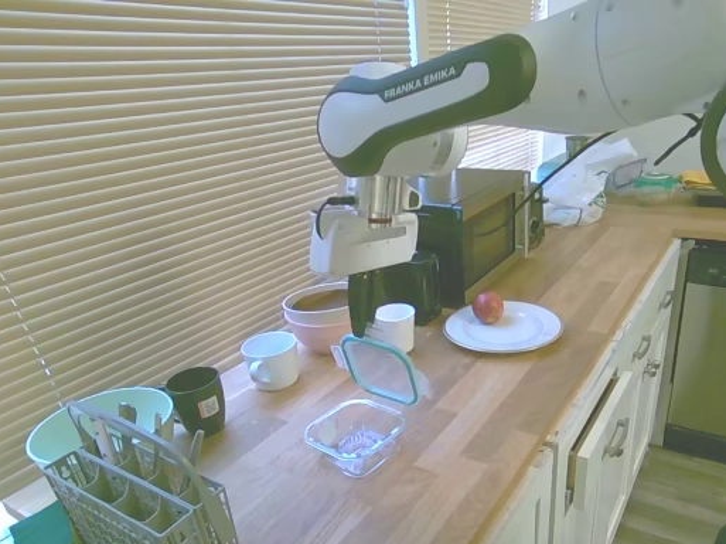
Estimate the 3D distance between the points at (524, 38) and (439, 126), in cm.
10.1
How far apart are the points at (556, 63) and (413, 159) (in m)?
0.20
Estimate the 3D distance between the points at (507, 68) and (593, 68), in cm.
6.9
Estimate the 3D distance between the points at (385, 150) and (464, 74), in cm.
11.6
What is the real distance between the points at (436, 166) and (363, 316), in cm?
24.0
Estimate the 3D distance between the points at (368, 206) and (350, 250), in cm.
6.0
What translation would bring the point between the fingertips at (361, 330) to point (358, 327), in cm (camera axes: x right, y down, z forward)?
-0.3, -0.4, -1.0
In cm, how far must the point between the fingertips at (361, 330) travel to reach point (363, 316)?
3.1
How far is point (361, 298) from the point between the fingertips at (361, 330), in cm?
5.8
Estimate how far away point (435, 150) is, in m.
0.62
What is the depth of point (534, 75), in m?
0.46
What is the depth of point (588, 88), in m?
0.45
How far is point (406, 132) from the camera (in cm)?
52.8
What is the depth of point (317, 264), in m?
0.69
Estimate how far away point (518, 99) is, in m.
0.47
